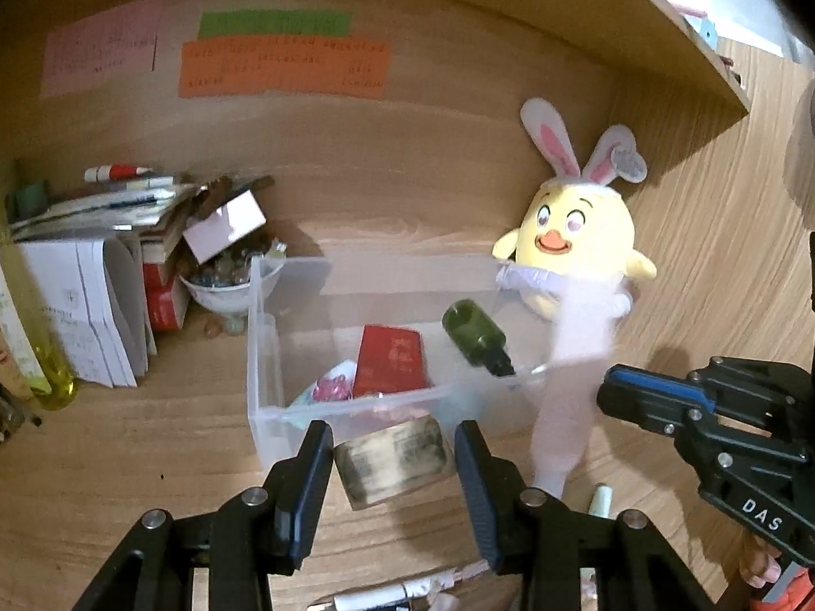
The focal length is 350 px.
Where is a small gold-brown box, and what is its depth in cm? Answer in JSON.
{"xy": [392, 467], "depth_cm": 11.5}
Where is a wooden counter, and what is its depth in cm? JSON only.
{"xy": [166, 429], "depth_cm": 21.7}
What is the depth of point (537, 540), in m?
0.065
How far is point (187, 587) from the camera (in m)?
0.058
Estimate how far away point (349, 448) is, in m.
0.118
